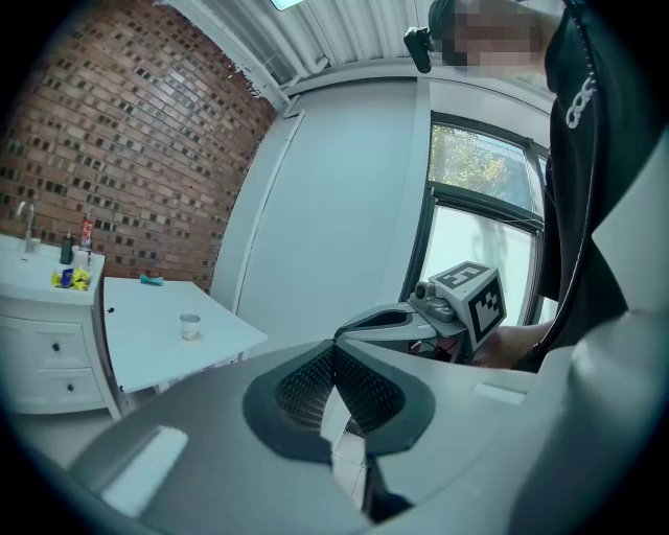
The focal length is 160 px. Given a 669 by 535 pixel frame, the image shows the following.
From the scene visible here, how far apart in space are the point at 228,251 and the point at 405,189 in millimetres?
1293

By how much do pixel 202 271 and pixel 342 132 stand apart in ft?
4.892

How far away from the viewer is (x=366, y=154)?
80.4 cm

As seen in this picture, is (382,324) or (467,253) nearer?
(382,324)

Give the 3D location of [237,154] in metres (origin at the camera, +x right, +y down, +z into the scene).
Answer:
(-0.801, -0.927, 1.032)

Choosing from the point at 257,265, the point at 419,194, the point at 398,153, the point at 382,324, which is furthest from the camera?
the point at 257,265

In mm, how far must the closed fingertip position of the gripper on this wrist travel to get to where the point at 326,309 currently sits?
700

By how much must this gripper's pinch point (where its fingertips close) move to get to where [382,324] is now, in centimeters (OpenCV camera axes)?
(5.4, 2.4, 8.4)

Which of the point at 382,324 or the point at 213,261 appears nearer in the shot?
the point at 382,324

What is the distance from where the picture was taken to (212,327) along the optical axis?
0.563m

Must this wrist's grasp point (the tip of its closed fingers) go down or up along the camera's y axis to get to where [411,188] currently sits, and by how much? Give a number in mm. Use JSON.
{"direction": "up", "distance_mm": 418}

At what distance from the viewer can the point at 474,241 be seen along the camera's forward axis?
0.769 metres

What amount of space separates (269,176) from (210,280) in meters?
1.001

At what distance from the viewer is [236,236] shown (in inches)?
43.60

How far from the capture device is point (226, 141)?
0.898 metres

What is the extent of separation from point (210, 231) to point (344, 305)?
3.856 ft

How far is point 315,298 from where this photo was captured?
815 millimetres

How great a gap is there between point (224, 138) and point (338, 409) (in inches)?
77.61

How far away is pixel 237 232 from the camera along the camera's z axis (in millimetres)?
1110

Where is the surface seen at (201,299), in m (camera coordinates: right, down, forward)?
(-0.773, 0.199, 0.750)

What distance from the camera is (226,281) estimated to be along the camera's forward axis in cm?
110.1

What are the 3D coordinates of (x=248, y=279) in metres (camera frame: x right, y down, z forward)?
(-0.588, 0.098, 1.001)

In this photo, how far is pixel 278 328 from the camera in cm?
87.6

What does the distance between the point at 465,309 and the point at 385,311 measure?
9.6 centimetres

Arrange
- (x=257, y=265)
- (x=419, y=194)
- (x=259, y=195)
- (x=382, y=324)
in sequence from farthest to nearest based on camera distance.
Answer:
1. (x=259, y=195)
2. (x=257, y=265)
3. (x=419, y=194)
4. (x=382, y=324)

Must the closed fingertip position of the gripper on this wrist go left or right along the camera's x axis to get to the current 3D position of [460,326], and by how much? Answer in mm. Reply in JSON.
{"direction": "right", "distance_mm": 123}

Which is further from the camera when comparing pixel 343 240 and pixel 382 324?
pixel 343 240
